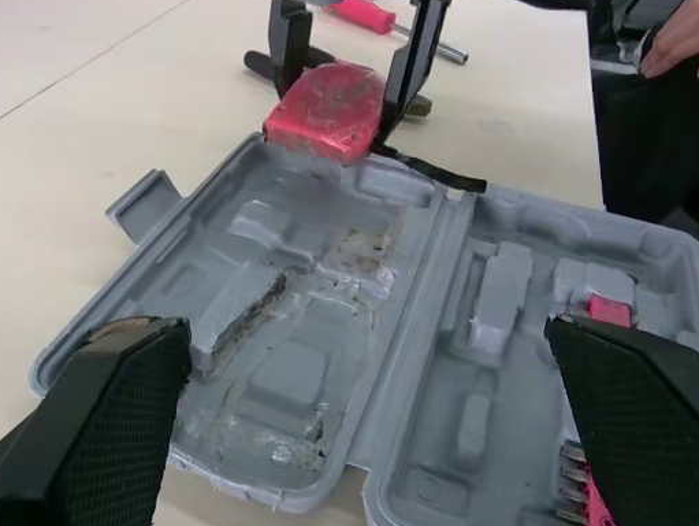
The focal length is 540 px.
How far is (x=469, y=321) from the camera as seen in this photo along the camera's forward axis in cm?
22.9

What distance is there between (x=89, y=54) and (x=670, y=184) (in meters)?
0.769

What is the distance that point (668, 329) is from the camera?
0.232 meters

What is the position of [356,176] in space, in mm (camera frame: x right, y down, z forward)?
(3, -49, 306)

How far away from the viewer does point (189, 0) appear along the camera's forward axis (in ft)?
1.796

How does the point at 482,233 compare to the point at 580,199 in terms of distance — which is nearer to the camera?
the point at 482,233

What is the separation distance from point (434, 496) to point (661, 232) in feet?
0.603

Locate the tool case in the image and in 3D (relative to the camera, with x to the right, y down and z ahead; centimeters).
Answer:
(302, 371), at (-1.9, 4.3, 21.1)

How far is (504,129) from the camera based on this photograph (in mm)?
389

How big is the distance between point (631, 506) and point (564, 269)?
0.186 m

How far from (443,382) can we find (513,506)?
5.0cm

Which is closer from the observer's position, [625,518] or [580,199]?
[625,518]

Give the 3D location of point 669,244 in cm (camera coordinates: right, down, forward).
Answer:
(15.8, -0.9, 27.0)

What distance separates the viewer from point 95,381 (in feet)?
0.220

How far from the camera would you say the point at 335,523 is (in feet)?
0.578

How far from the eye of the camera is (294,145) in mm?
282

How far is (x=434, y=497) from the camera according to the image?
17.4 centimetres

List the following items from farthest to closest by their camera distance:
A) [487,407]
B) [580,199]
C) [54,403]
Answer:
[580,199] > [487,407] > [54,403]
